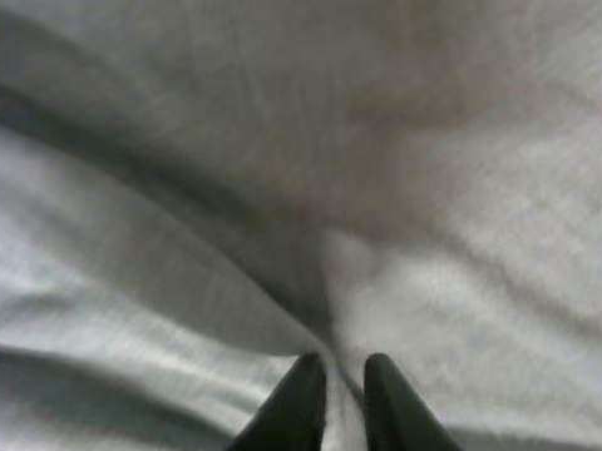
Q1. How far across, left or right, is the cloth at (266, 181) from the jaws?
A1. left: 0.019 m

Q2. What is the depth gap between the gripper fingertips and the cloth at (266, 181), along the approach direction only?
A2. 0.027 m

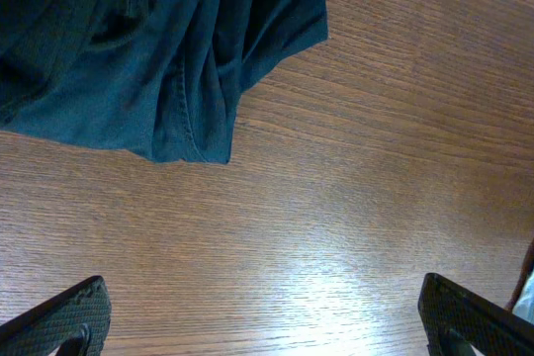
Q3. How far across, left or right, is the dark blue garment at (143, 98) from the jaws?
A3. left: 0.049 m

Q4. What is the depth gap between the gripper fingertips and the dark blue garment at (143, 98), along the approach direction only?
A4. 0.059 m

